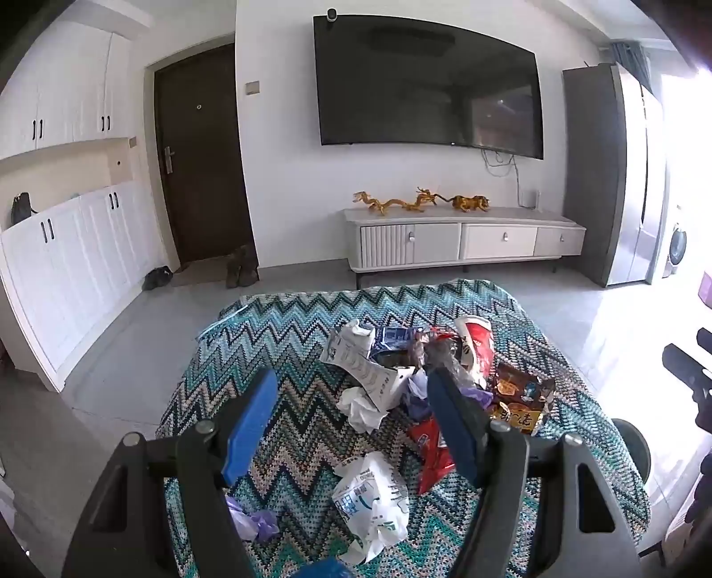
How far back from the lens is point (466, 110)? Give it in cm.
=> I'd say 128.6 centimetres.
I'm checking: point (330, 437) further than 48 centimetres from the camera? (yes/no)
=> no
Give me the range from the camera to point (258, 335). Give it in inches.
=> About 17.5 inches from the camera.
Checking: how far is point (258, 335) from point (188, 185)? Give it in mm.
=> It's about 2219 millimetres.
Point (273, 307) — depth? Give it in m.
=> Around 0.523 metres.
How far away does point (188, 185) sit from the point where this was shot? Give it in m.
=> 1.920 metres, roughly.
